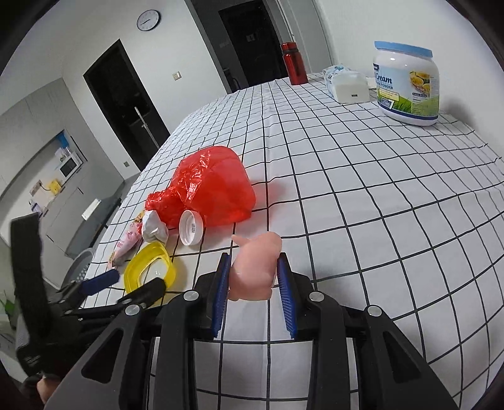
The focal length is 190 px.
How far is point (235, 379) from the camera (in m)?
0.107
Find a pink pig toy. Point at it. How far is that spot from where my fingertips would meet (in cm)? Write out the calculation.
Where the fingertips would meet: at (254, 268), depth ≈ 12.9 cm
Pink pig toy: at (256, 266), depth ≈ 10.6 cm
Forward = object depth - fingertip depth = 10.6 - 12.9 = -2.3 cm
Right of the fingertips ≈ 0.1 cm
Down from the fingertips ≈ -0.7 cm
Total distance = √(forward² + right² + down²) = √((-2.3)² + 0.1² + (-0.7)²) = 2.4 cm
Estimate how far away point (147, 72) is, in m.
1.574
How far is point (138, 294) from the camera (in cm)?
12.8
